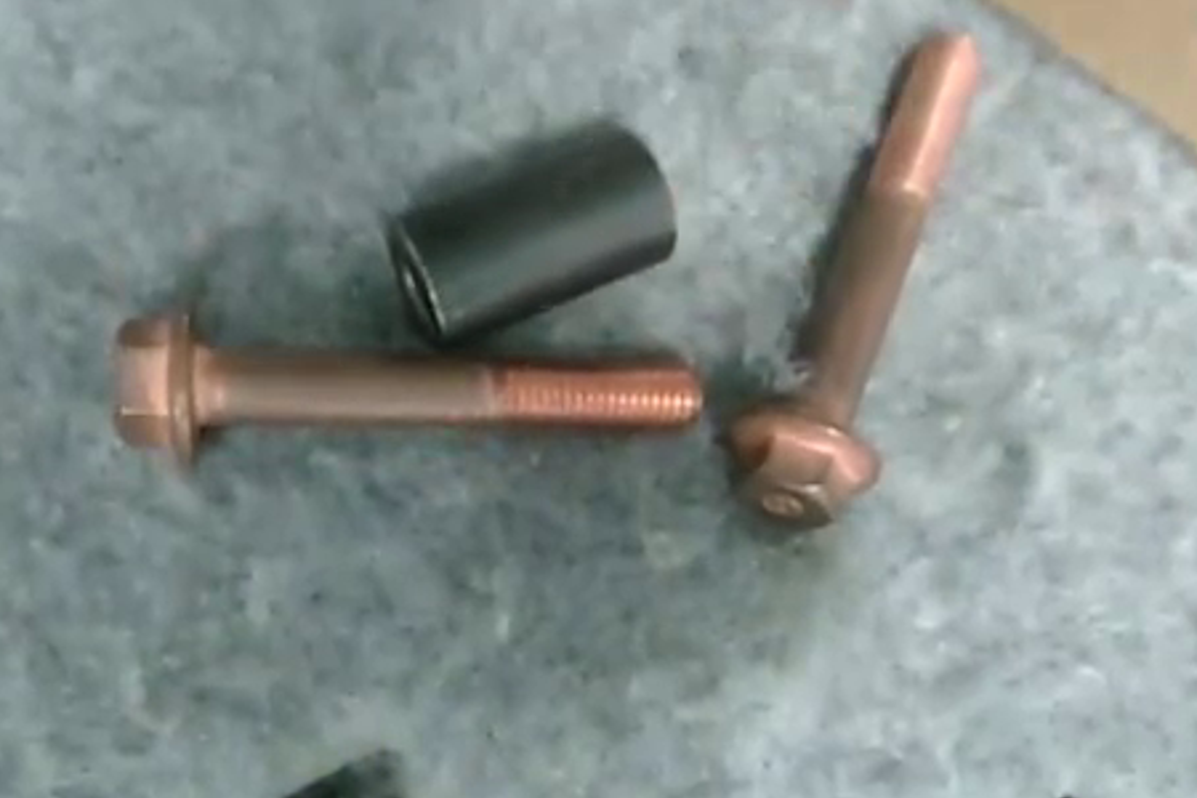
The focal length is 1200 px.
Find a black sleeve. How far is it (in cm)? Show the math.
Location: (533, 224)
Edge pixels: (397, 280), (664, 174)
Apparent size = sqrt((664 - 397)^2 + (280 - 174)^2) = 287 px
Physical size ≈ 3.7 cm
Distance = focal length * physical size / apparent size = 1200 * 3.7 / 287 = 15.5 cm
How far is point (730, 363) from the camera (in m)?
0.166
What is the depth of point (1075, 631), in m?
0.167
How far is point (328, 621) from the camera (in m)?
0.155
